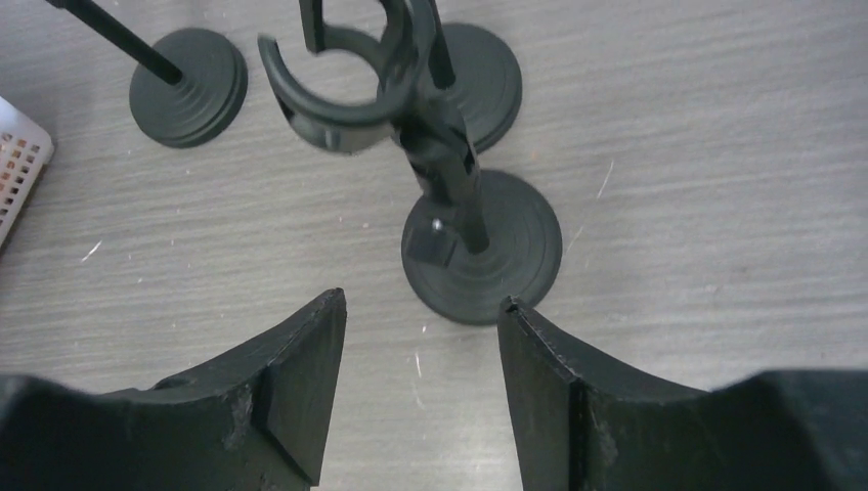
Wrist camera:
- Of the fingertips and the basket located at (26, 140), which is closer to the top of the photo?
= the basket located at (26, 140)
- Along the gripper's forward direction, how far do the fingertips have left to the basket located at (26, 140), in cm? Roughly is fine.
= 24
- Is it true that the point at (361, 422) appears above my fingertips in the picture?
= no
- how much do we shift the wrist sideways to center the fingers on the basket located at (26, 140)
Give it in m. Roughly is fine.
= left: 0.35
